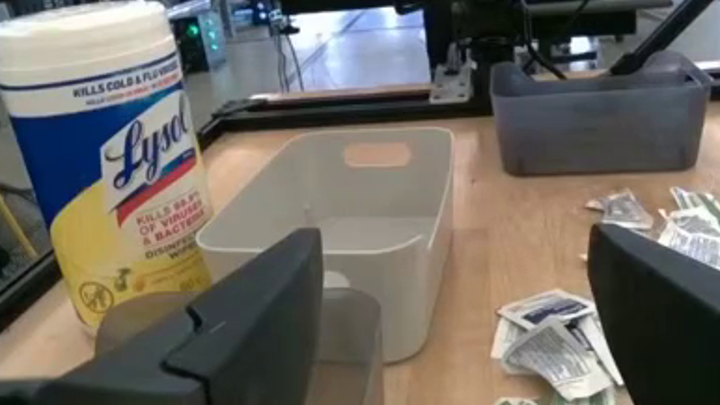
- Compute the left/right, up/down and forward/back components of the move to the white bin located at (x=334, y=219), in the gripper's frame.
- It's 6.3 cm left, 18.7 cm down and 37.2 cm forward.
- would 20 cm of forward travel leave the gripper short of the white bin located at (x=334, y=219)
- yes
